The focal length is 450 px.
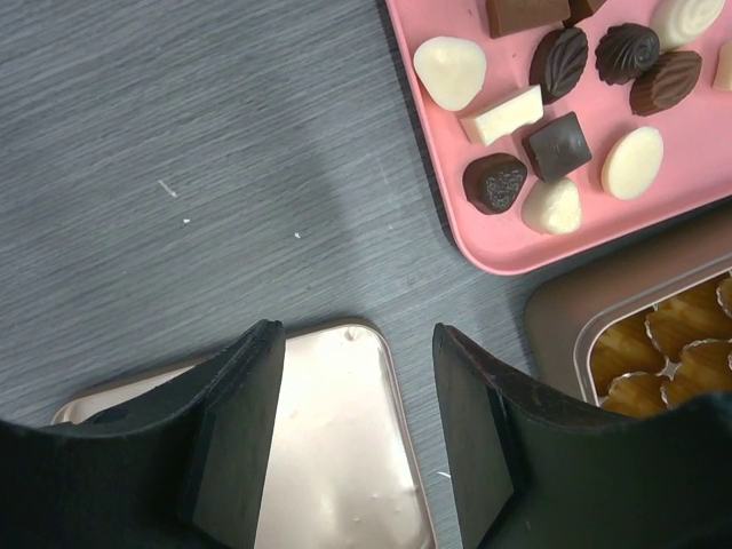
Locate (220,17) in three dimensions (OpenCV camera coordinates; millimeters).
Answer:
(-67, -119, 204)

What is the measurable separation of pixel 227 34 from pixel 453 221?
14.0 cm

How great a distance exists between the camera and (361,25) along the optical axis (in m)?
0.214

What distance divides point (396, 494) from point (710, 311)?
8.27 inches

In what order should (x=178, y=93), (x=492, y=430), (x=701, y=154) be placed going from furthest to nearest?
1. (x=701, y=154)
2. (x=178, y=93)
3. (x=492, y=430)

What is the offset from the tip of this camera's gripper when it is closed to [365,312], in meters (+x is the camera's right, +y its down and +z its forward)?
(0.003, 0.002, 0.102)

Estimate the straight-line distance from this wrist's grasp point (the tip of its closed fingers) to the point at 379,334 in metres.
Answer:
0.097

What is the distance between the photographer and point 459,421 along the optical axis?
4.38 inches

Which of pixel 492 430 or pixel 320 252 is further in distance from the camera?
pixel 320 252

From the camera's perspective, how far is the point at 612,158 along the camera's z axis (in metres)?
0.233

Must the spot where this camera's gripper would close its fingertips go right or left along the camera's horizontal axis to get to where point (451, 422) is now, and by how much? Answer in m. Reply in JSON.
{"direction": "right", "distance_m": 0.026}

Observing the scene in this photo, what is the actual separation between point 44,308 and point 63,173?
69mm

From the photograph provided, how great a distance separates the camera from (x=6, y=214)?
0.694 ft

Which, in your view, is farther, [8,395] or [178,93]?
[8,395]

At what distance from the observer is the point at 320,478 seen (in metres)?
0.274

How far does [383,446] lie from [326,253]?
0.126m

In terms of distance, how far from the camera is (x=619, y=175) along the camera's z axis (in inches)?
9.21

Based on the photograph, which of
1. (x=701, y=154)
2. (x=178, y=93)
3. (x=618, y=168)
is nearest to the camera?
(x=178, y=93)

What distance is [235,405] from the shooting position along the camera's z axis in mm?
94

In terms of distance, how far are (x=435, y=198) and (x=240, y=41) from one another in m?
0.122

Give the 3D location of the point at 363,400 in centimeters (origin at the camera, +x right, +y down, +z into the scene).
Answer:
(-0.2, 7.3, 26.4)

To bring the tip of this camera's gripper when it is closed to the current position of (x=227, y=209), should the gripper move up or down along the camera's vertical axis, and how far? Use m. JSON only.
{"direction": "up", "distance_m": 0.052}

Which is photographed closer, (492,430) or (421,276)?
(492,430)

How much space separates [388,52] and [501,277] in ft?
0.444

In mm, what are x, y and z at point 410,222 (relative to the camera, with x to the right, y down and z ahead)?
(23, -29, 242)

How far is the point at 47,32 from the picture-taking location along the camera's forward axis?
196mm

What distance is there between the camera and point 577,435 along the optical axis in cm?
5.1
